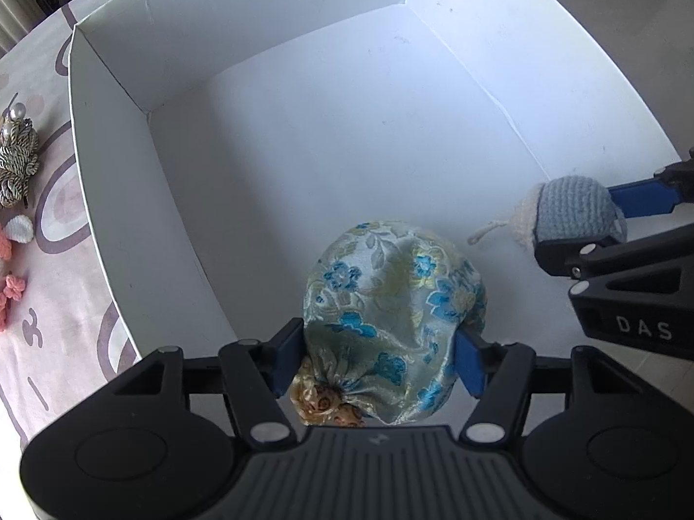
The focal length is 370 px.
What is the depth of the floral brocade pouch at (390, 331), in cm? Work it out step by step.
Physical span ≈ 8.3 cm
Opposite edges: (377, 419), (407, 224)
Span in the image = √((407 - 377)² + (419 - 224)²) = 197 px
Depth = focal length × physical span / span in the image = 370 × 8.3 / 197 = 15.6 cm
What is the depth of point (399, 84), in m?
0.273
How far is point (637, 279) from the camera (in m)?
0.088
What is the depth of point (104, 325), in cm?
21.0
